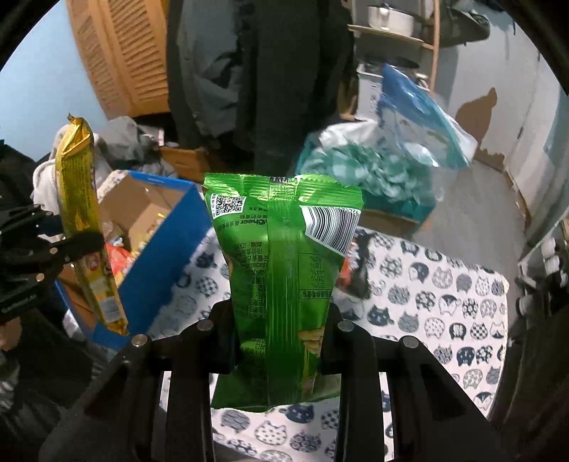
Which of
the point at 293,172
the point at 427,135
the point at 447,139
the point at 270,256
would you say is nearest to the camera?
the point at 270,256

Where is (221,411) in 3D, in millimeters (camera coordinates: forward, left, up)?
(222, 75, -253)

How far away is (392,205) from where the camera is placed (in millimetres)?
443

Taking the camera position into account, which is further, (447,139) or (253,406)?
(447,139)

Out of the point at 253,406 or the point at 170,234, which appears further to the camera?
the point at 170,234

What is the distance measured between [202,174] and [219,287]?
2.441ft

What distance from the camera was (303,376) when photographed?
0.246 feet

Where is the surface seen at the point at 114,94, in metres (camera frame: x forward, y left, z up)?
(0.710, 0.798, 0.675)

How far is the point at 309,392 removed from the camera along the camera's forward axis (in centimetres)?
7.7

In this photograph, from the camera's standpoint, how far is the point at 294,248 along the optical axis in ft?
0.241

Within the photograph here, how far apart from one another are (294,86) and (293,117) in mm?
69

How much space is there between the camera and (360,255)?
287 mm

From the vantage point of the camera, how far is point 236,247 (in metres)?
0.075

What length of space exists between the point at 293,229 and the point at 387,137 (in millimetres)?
507

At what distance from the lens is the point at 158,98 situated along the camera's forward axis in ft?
2.208

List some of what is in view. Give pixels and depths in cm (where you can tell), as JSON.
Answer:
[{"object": "blue plastic bag", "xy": [416, 117], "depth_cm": 29.4}, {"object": "box", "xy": [166, 245], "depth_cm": 31.7}, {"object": "gold packet", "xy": [83, 220]}, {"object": "green snack bag", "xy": [284, 269], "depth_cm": 7.4}, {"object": "cat-print table", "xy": [444, 313], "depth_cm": 27.1}]

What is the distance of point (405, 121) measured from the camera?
0.320 meters
